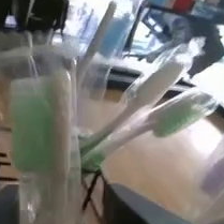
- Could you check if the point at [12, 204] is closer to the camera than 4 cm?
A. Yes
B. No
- B
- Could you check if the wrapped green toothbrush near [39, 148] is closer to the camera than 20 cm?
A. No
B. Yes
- B
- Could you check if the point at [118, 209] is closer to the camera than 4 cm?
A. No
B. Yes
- A
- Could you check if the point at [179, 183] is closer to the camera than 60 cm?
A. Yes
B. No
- A
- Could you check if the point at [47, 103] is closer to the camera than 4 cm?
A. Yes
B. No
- B
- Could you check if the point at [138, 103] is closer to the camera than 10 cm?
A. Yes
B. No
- B
